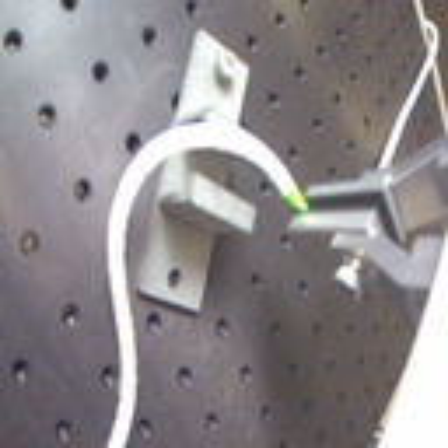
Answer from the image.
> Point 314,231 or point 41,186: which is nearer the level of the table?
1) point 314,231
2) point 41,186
2
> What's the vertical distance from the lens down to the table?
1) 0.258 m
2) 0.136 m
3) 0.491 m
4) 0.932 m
2
